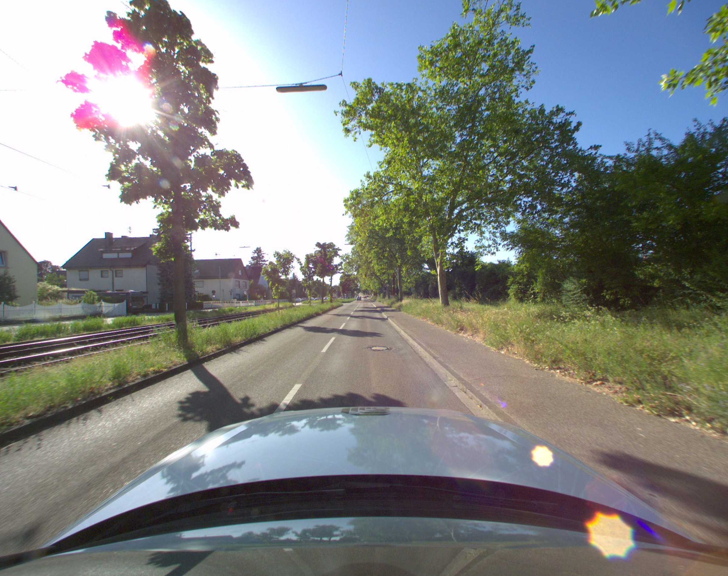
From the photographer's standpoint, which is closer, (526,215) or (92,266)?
(526,215)

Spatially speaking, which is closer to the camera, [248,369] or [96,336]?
[248,369]

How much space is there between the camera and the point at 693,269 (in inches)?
354

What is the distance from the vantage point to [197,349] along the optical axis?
7.58 meters

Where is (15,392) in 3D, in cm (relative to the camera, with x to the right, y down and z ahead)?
(-423, 125, 352)

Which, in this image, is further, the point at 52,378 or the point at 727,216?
the point at 727,216

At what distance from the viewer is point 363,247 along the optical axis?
117 ft

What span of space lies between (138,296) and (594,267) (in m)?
40.0

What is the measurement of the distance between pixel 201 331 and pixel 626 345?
10.2 meters

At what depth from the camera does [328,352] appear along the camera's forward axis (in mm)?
8017

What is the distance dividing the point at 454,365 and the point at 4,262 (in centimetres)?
4110

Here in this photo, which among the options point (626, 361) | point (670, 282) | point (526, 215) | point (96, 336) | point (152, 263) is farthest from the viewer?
point (152, 263)

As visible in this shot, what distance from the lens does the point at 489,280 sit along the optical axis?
23700 mm

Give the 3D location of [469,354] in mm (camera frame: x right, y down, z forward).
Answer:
(2469, 1562, 6975)

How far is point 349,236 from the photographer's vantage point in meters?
58.1

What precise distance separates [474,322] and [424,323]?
565 cm

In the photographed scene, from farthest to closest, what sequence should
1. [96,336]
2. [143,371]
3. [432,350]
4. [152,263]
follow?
[152,263], [96,336], [432,350], [143,371]

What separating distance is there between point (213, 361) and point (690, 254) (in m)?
14.4

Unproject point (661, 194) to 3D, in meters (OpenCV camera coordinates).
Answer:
(7.97, -2.47, 8.08)

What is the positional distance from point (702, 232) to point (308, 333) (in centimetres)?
1361

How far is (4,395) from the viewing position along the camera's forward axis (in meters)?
3.54

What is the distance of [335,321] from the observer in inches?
728

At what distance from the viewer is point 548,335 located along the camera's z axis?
6321 millimetres
